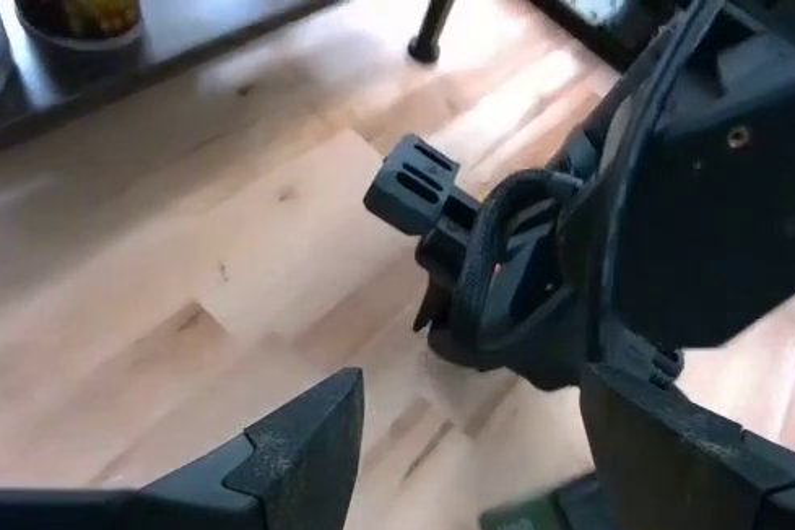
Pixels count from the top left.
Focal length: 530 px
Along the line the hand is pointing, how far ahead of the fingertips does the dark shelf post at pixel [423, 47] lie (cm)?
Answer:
I'd say 42.6 cm.
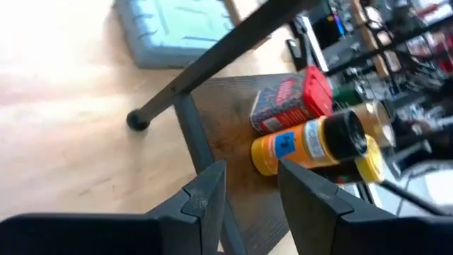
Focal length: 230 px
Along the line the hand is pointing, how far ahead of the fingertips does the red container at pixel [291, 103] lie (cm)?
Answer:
I'd say 14.0 cm.
